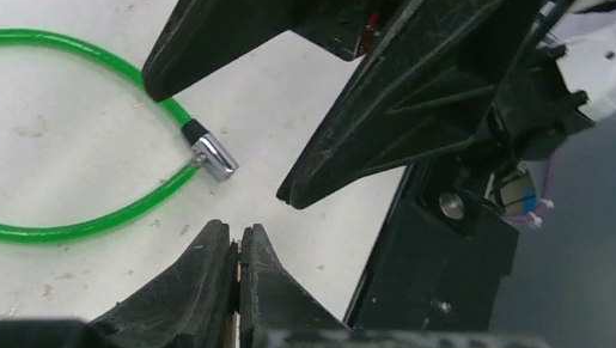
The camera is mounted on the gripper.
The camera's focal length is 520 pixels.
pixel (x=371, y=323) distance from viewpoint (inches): 18.2
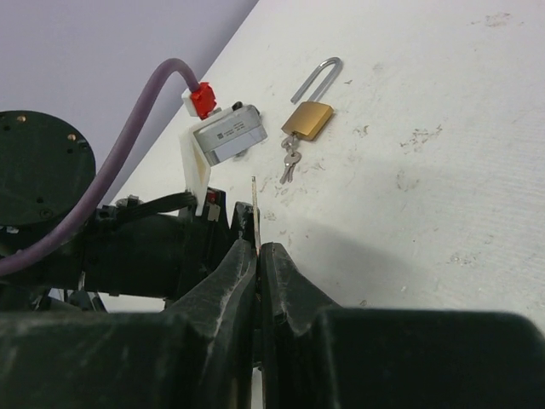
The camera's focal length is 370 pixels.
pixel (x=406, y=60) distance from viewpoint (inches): 16.0
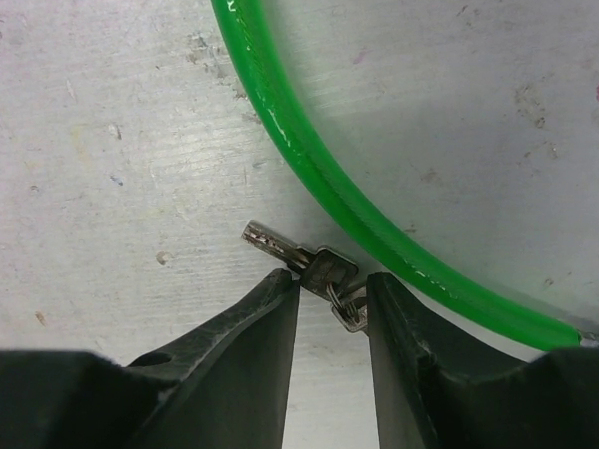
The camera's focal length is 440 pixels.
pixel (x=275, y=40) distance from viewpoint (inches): 4.6
